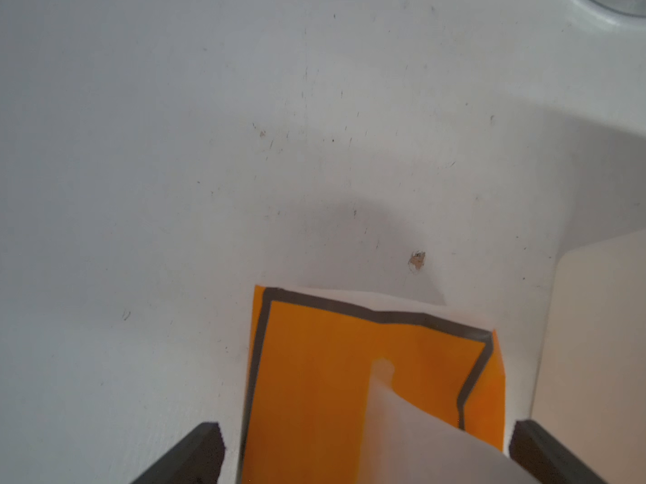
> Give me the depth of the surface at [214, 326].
About 7.0 in.
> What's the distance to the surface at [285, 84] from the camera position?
About 7.8 in from the camera.
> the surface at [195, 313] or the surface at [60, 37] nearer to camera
The surface at [195, 313] is nearer the lens.
